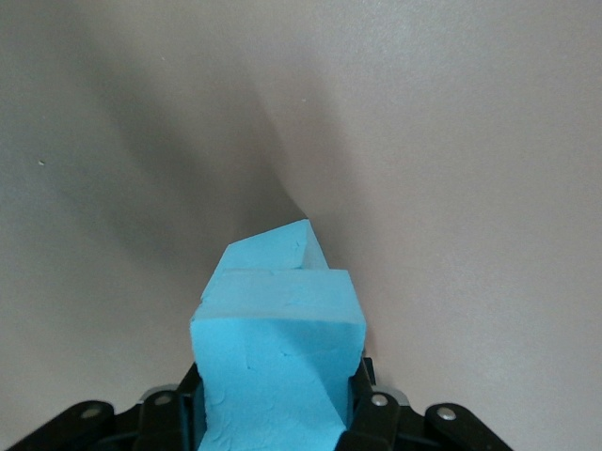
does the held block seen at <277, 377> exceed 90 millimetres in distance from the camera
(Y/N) Y
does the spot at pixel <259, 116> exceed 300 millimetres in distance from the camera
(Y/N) N
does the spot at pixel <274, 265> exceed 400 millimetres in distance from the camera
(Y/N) N
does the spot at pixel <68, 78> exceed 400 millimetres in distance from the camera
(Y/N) N
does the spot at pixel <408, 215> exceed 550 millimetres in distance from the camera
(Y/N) N
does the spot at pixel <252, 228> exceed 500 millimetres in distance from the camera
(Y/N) N
